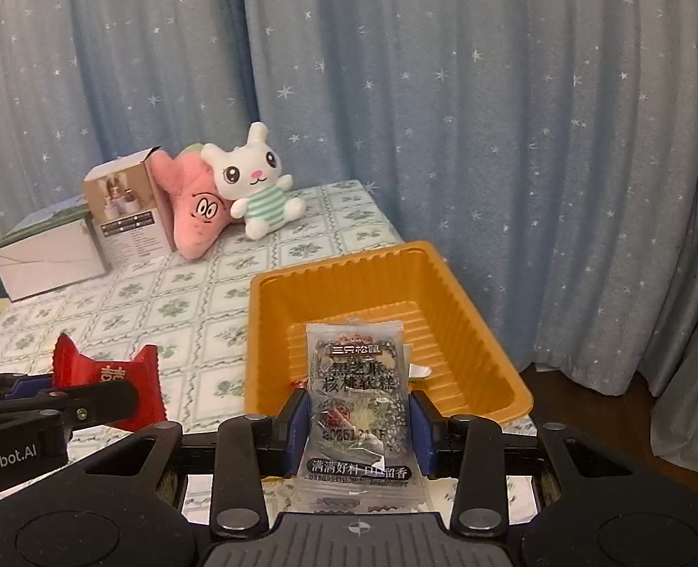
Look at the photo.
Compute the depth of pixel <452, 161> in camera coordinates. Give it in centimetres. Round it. About 90 centimetres
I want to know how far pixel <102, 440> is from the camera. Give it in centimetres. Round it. About 37 centimetres
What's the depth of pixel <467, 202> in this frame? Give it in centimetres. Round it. About 94 centimetres
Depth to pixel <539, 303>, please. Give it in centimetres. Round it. About 112 centimetres
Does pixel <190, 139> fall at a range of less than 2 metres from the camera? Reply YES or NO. YES
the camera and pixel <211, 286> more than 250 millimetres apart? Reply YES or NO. YES
